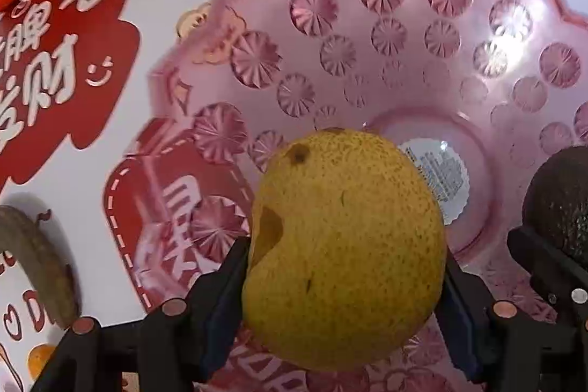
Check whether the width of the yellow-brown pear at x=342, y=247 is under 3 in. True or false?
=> True.
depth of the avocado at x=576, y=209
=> 4.2 in.
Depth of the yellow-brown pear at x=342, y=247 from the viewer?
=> 3.0 in.
